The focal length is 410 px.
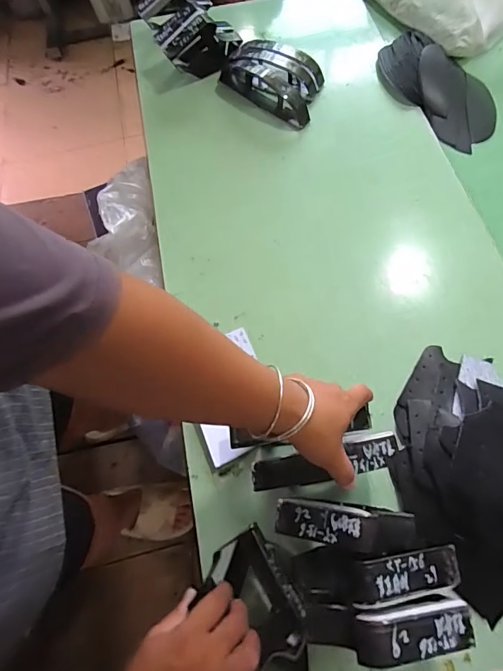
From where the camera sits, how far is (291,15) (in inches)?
35.18

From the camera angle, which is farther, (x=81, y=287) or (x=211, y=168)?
(x=211, y=168)

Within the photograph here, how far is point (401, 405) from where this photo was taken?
0.564m

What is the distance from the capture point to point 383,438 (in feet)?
1.586

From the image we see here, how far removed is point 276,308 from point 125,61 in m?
1.584

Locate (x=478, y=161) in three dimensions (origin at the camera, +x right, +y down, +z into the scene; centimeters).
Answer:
(41.0, -31.2, 66.3)

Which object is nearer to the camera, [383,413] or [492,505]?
[492,505]

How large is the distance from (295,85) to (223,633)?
2.557 feet

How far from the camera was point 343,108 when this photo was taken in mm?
709

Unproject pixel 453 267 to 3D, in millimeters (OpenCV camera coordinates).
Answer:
(313, -106, 602)

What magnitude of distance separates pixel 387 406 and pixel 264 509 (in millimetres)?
202

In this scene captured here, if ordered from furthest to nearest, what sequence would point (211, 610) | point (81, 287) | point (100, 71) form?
point (100, 71) → point (211, 610) → point (81, 287)

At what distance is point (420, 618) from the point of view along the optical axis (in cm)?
42.6

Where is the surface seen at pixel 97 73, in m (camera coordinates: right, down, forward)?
(-0.637, -1.092, 1.618)

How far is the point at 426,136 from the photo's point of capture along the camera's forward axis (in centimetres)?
66.2

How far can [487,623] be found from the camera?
1.641 ft

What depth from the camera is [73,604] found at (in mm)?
1136

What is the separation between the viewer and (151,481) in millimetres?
1169

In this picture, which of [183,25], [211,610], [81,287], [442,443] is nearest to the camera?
[81,287]

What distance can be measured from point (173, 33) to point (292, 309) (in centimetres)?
53.8

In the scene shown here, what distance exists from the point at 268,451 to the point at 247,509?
0.070 metres

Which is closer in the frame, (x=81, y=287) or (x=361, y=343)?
(x=81, y=287)

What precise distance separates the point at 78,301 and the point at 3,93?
1.942 metres
